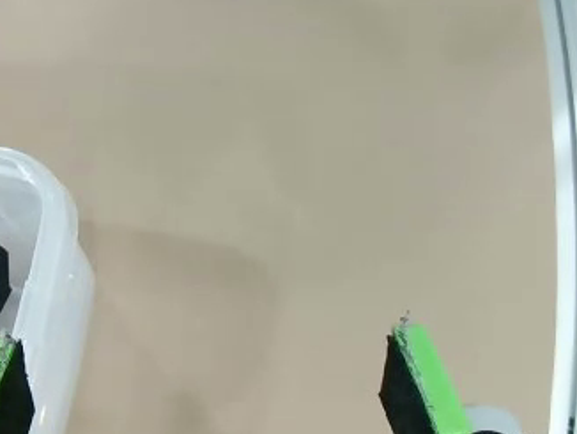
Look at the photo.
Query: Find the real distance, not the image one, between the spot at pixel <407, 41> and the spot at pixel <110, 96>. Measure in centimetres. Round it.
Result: 21 cm.
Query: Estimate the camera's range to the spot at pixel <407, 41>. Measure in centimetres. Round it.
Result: 44 cm.
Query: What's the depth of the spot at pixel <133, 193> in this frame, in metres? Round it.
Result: 0.41 m.
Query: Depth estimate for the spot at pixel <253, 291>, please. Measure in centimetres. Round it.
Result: 38 cm.
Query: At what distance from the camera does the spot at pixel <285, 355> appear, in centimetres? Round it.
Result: 36 cm.
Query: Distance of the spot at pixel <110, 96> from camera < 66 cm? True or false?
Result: True.
